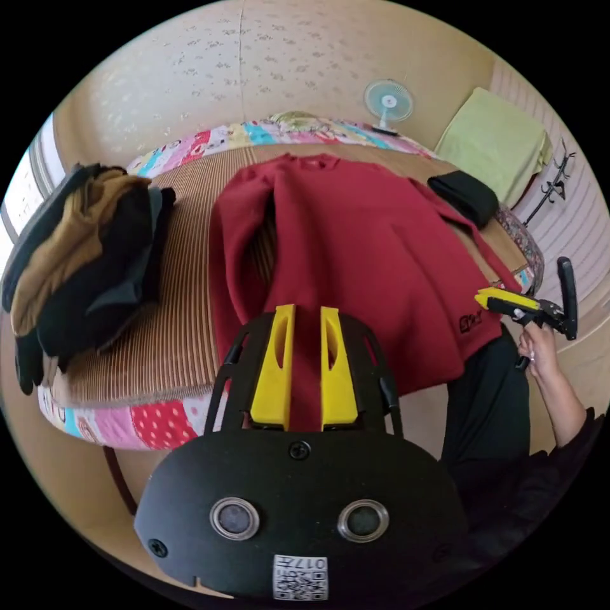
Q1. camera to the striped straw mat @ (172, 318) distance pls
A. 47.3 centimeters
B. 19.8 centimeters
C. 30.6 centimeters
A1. B.

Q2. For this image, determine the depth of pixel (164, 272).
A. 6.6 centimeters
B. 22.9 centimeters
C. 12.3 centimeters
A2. B.

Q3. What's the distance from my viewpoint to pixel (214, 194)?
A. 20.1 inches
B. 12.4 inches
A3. B.

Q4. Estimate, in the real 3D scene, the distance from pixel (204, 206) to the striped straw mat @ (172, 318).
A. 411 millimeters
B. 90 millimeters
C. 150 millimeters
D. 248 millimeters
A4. D.

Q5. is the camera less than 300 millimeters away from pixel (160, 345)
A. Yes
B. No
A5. A.

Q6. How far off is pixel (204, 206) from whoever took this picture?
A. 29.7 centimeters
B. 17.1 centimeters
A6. A.

